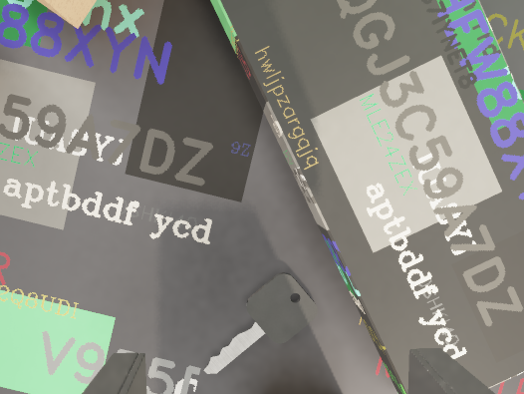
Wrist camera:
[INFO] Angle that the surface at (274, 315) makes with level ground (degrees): 0
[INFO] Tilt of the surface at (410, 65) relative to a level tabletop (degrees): 0
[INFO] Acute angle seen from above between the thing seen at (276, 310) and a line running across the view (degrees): 40
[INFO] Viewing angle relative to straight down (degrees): 4
